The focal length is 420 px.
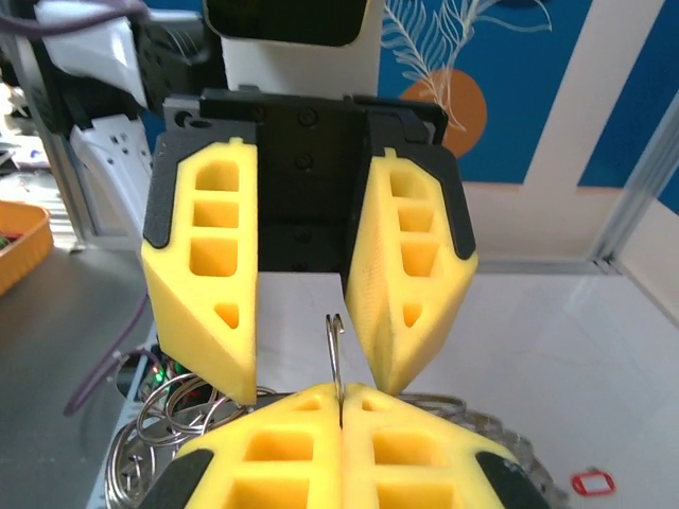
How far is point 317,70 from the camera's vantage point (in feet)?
0.46

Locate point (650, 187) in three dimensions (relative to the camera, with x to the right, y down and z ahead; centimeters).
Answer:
(58.3, -12.5, 76.7)

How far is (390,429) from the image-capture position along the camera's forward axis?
71mm

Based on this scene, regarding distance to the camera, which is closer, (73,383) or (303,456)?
(303,456)

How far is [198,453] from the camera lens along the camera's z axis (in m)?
0.06

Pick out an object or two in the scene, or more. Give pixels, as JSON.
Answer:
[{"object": "orange bin", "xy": [16, 239]}]

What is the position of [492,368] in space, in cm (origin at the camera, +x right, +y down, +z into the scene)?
(21.8, 16.0, 58.4)

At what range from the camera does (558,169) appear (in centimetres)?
75.7

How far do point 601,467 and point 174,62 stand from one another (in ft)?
1.94

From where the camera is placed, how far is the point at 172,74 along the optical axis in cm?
23.4

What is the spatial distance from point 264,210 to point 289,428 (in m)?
0.09

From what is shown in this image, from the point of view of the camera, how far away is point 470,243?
0.11m

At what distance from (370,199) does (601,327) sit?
2.309 ft

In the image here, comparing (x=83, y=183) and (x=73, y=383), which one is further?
(x=83, y=183)

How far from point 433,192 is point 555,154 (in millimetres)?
736

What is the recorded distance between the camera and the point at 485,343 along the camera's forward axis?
24.46 inches

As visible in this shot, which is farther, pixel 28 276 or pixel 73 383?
pixel 28 276

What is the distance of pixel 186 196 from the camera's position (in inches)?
3.94
